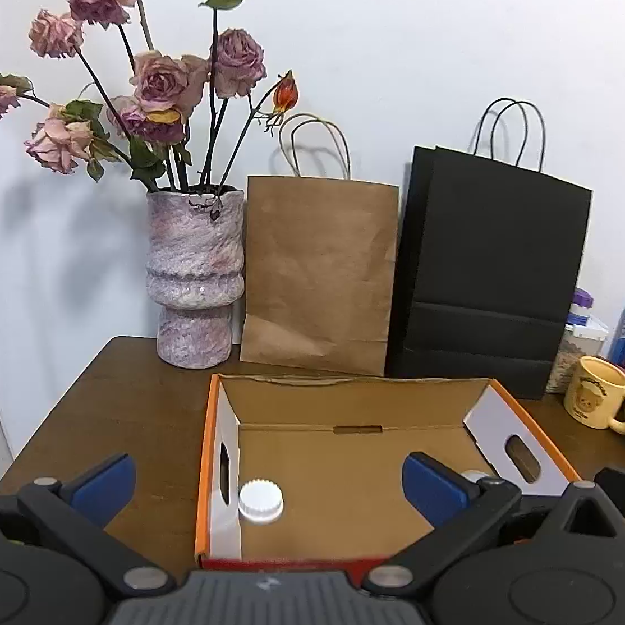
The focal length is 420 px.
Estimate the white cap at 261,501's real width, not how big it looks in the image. approximately 39mm
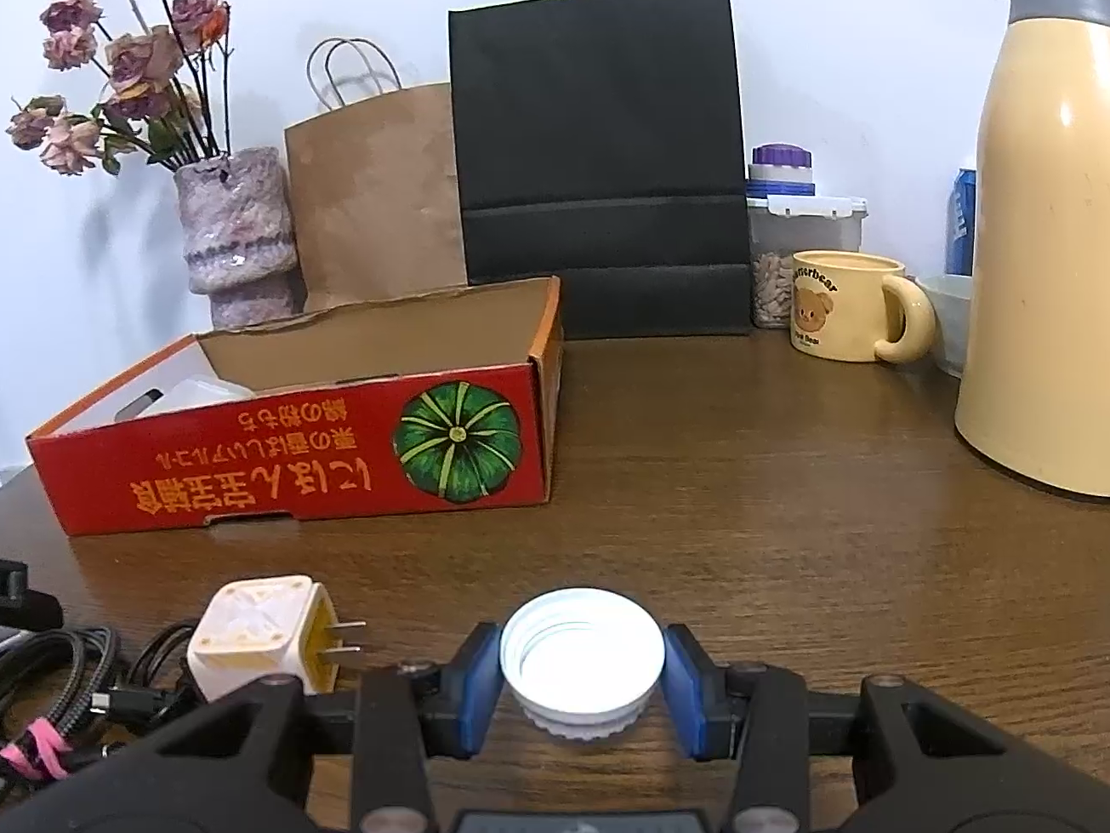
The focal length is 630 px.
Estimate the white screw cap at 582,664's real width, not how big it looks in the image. approximately 35mm
